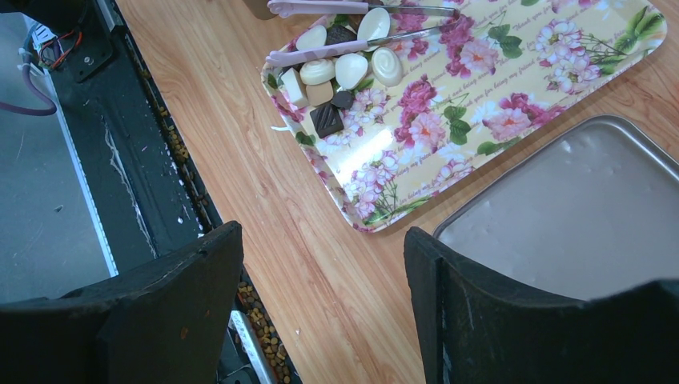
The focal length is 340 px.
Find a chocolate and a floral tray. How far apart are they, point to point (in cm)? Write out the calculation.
Chocolate: at (326, 118), depth ≈ 33.2 cm
Floral tray: at (529, 52), depth ≈ 29.7 cm
Difference in the image plane ≈ 18.5 cm
Depth difference = 33.2 - 29.7 = 3.5 cm
Total distance = √(difference in the image plane² + depth difference²) = √(18.5² + 3.5²) = 18.8 cm
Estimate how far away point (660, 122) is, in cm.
26.6
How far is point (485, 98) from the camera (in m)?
0.302
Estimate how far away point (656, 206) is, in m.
0.256
